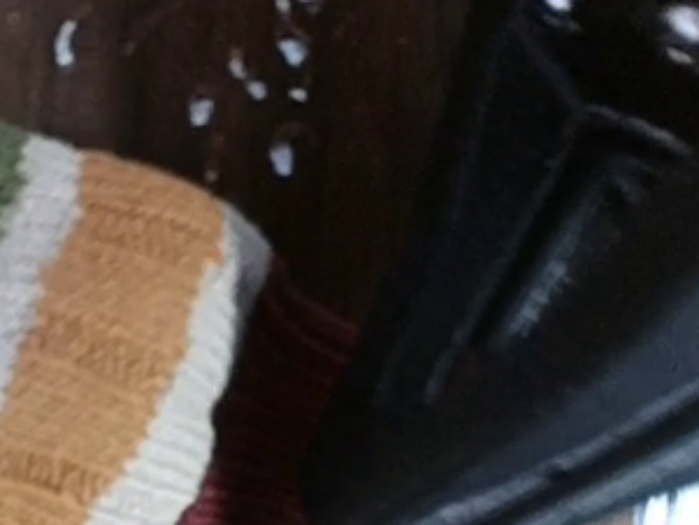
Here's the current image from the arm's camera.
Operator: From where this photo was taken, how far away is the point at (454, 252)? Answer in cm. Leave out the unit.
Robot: 8.7
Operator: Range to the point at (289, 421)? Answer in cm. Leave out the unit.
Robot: 9.3
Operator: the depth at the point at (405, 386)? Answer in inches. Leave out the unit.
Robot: 3.4
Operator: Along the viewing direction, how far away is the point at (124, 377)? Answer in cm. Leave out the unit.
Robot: 7.7
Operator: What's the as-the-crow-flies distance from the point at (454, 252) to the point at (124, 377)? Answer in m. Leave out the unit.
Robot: 0.038
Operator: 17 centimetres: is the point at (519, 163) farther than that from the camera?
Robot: No
